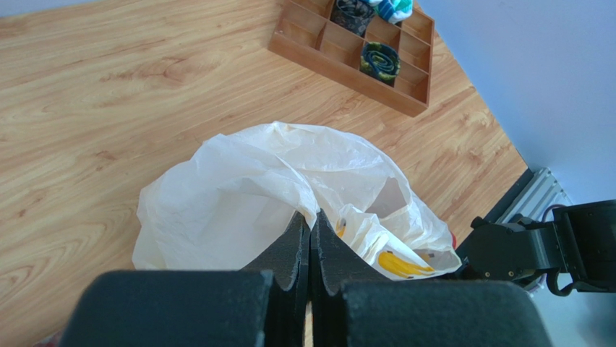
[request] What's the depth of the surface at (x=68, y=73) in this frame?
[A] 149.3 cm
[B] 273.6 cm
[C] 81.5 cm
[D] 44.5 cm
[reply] [D] 44.5 cm
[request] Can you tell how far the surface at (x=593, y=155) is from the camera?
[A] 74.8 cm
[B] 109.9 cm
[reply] [A] 74.8 cm
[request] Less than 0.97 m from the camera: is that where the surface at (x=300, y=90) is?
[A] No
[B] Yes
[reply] [B] Yes
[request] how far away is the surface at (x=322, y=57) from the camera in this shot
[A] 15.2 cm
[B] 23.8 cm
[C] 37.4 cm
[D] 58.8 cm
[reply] [D] 58.8 cm
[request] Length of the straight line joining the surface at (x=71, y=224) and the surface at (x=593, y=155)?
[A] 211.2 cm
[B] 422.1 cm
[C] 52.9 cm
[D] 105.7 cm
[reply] [D] 105.7 cm
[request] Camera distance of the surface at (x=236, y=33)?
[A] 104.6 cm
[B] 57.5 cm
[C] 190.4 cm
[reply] [B] 57.5 cm
